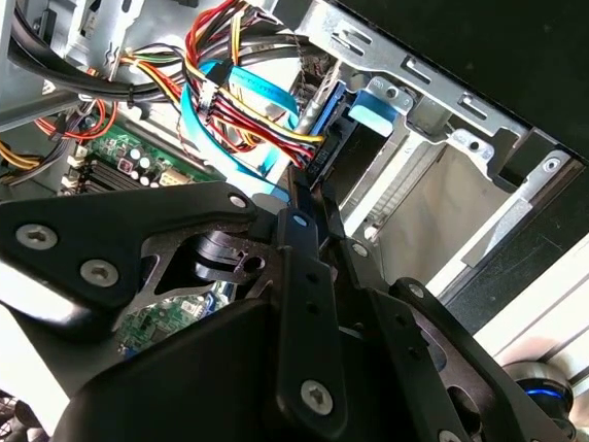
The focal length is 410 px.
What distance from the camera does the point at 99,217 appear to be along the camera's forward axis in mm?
81

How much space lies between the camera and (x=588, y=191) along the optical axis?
0.443 feet

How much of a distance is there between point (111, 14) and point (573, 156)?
0.24 meters

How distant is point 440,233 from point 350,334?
0.517 ft

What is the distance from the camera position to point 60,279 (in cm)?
6.5

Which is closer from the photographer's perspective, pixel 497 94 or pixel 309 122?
pixel 497 94

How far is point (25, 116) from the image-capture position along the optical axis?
232 mm

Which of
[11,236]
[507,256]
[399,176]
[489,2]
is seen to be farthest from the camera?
[399,176]

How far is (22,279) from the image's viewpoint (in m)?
0.06

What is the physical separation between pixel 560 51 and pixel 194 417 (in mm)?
133

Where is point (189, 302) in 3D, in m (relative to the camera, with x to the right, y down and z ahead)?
(-0.099, 0.077, 0.379)

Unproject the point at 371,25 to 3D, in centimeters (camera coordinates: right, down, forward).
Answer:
(2.3, -5.9, 12.5)

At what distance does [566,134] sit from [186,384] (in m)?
0.13

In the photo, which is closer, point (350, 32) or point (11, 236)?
point (11, 236)

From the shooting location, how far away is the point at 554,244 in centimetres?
14.4

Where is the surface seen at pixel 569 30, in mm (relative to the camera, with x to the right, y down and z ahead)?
(76, -53, 116)

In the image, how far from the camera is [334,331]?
0.269 ft

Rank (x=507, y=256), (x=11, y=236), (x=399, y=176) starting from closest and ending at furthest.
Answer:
(x=11, y=236) → (x=507, y=256) → (x=399, y=176)

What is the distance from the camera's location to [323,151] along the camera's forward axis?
0.15 m

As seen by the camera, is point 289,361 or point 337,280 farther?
point 337,280

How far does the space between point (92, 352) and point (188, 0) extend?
0.895 ft

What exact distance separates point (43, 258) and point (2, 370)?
2.5cm

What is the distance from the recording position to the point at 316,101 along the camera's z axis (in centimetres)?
16.1
